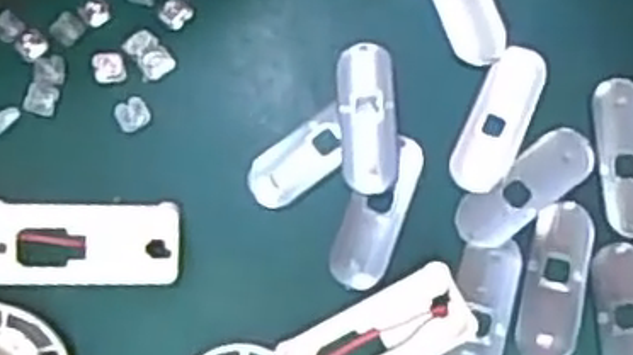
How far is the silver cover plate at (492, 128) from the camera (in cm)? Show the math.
Edge pixels: (529, 48), (468, 192)
Physical span ~ 5.1 cm
Apparent span = sqrt((529 - 468)**2 + (192 - 48)**2) = 156 px
Focal length ~ 1040 px
Depth = focal length * physical span / apparent span = 1040 * 5.1 / 156 = 34.0 cm
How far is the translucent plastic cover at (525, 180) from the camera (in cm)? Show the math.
Edge pixels: (461, 238), (587, 139)
Physical span ~ 5.1 cm
Apparent span = sqrt((587 - 461)**2 + (238 - 139)**2) = 160 px
Depth = focal length * physical span / apparent span = 1040 * 5.1 / 160 = 33.1 cm
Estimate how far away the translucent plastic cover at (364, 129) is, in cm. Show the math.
Edge pixels: (362, 42), (373, 197)
Physical span ~ 5.1 cm
Apparent span = sqrt((373 - 362)**2 + (197 - 42)**2) = 155 px
Depth = focal length * physical span / apparent span = 1040 * 5.1 / 155 = 34.2 cm
